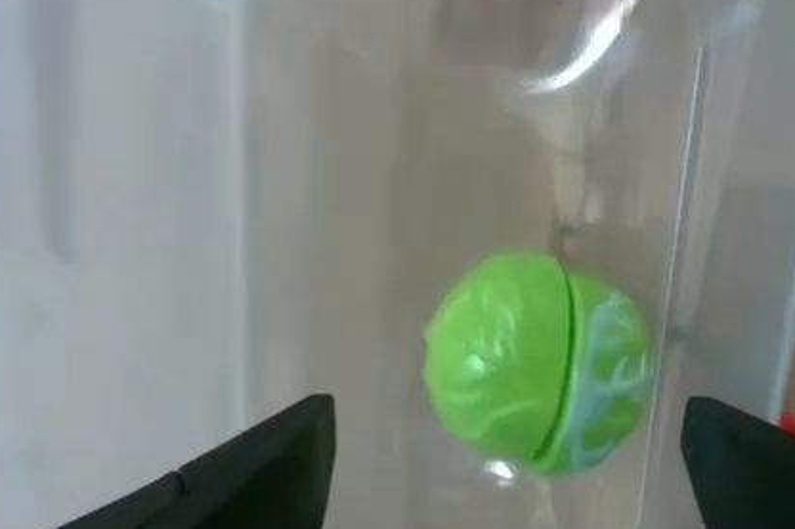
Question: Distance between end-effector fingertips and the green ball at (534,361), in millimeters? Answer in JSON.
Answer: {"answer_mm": 22}

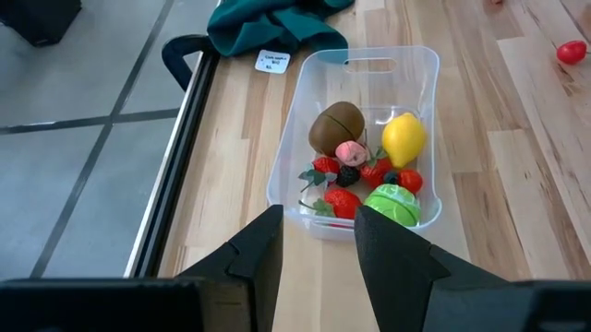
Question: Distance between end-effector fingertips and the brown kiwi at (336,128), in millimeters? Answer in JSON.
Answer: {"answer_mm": 215}

